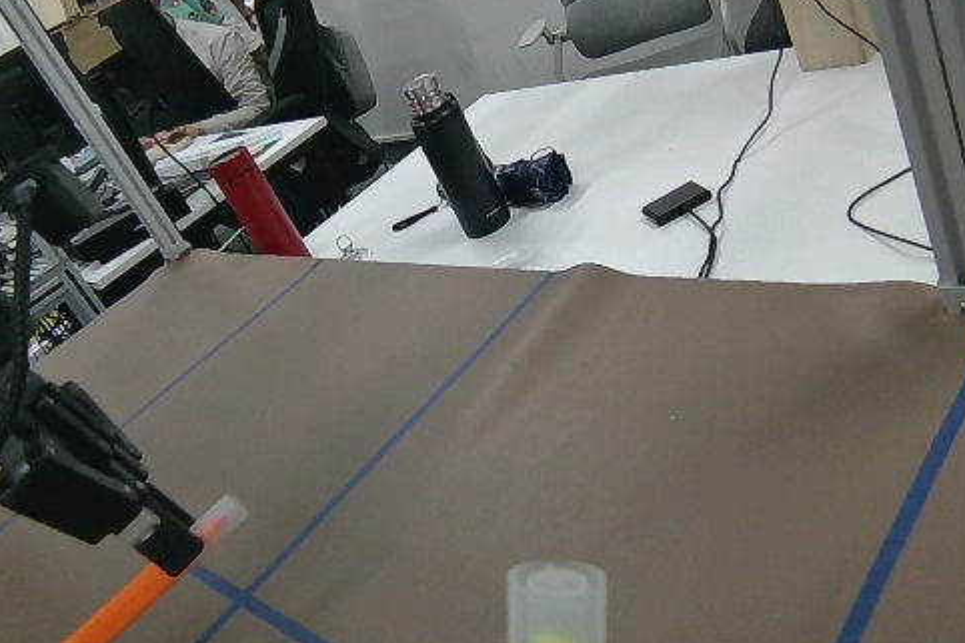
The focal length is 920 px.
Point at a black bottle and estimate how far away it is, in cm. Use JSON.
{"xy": [443, 133], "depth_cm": 120.7}
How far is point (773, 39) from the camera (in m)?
1.429
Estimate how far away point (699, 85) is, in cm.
138.7
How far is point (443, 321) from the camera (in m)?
0.890
